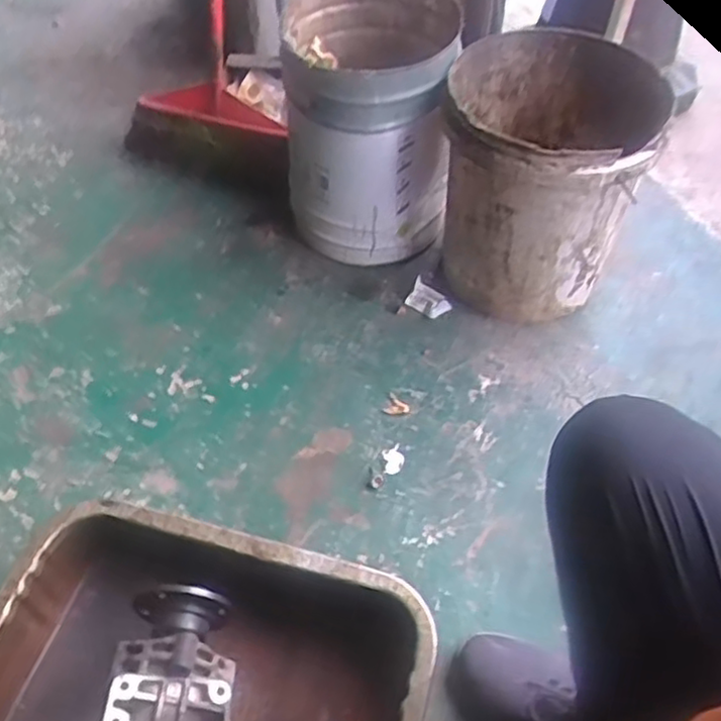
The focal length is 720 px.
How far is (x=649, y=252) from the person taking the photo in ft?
3.944

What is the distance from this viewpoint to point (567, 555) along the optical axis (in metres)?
0.505

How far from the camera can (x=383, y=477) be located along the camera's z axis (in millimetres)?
927

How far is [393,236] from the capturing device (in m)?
1.123

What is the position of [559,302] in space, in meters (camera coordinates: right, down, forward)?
(0.290, -0.085, 1.051)

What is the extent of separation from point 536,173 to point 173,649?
653 mm

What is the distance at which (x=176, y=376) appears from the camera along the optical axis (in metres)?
1.026

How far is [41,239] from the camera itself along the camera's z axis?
1.207 m

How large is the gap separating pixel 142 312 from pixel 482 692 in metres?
0.709

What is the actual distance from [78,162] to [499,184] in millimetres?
817

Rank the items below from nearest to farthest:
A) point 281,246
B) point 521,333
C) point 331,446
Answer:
1. point 331,446
2. point 521,333
3. point 281,246

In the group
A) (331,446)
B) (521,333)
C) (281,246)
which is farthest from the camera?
(281,246)

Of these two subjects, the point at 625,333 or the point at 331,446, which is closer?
the point at 331,446

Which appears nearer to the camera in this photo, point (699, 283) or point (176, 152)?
point (699, 283)

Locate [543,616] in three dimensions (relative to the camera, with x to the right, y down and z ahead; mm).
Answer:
(212, 296, 835)

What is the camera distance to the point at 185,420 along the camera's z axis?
0.984 meters

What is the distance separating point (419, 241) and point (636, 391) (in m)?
0.406

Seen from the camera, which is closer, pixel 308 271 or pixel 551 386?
pixel 551 386

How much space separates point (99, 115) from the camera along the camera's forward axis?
1.437 meters

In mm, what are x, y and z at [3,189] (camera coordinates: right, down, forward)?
(-622, -298, 1258)

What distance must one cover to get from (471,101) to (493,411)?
17.91 inches

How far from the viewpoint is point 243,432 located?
0.971m

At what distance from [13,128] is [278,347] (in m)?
0.739
